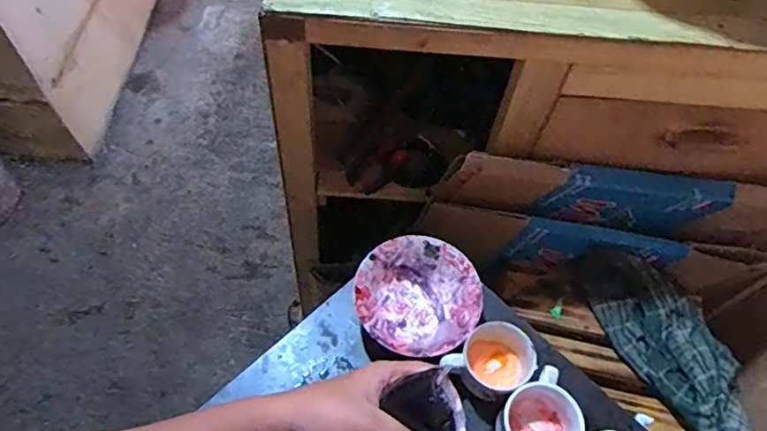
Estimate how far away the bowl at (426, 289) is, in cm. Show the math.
Endpoints: (353, 296), (483, 296)
Real span ≈ 16.1 cm
Apparent span = 483 − 353 = 130 px
Focal length ≈ 590 px
Depth = focal length × real span ÷ apparent span = 590 × 16.1 ÷ 130 = 73.1 cm
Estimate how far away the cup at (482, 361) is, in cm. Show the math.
Endpoints: (465, 386), (525, 333)
Real span ≈ 9.4 cm
Apparent span = √((525 − 465)² + (386 − 333)²) = 80 px
Depth = focal length × real span ÷ apparent span = 590 × 9.4 ÷ 80 = 69.3 cm
